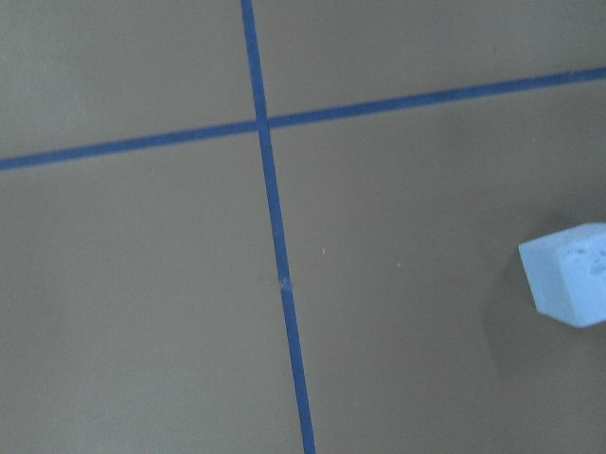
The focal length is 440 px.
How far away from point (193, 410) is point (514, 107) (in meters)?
0.383

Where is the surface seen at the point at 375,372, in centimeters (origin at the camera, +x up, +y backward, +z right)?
(-12.4, -38.3, 6.3)

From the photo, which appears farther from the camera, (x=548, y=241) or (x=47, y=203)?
(x=47, y=203)

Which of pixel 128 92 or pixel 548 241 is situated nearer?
pixel 548 241

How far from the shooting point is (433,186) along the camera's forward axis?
380 millimetres

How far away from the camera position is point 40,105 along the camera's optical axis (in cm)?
38.3

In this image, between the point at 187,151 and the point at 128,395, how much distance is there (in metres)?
0.220

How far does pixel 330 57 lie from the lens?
37.9 centimetres

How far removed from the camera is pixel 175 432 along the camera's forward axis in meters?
0.386

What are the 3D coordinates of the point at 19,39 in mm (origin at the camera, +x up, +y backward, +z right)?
(167, -382, -248)

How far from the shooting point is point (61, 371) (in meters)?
0.387

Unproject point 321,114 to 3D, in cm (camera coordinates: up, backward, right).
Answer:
(9.9, -38.0, 1.6)

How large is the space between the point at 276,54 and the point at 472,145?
0.611ft

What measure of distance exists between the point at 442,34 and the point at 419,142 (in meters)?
0.094

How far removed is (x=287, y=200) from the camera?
38.2 centimetres

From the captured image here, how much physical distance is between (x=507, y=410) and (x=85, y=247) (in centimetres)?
39.5

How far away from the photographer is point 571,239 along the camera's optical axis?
339 millimetres

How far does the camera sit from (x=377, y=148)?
380 millimetres

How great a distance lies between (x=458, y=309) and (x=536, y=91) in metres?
0.200

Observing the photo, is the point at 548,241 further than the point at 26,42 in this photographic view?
No

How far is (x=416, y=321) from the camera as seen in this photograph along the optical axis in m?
0.382
